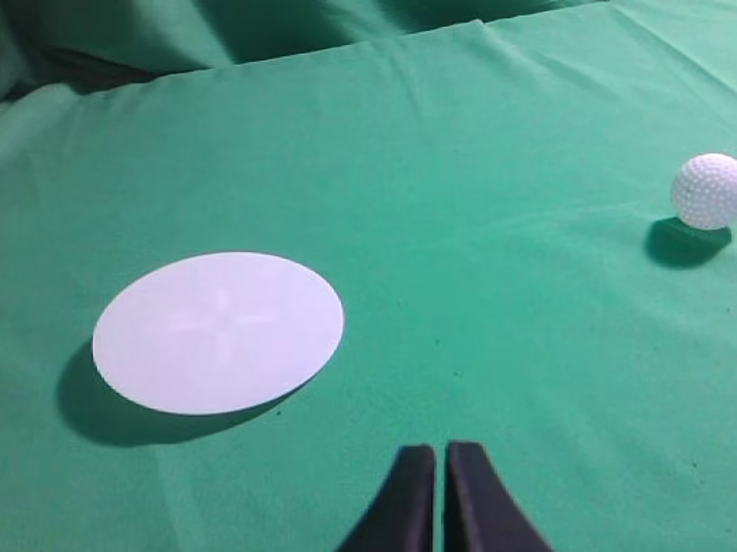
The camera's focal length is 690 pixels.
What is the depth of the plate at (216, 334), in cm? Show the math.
Actual span ≈ 11.5 cm
Opposite edges: (94, 358), (341, 308)
Span in the image = √((341 - 94)² + (358 - 308)²) = 252 px
Depth = focal length · actual span / span in the image = 690 · 11.5 / 252 = 31.5 cm
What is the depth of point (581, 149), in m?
0.459
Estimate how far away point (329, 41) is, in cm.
68.4
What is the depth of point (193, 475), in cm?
28.2
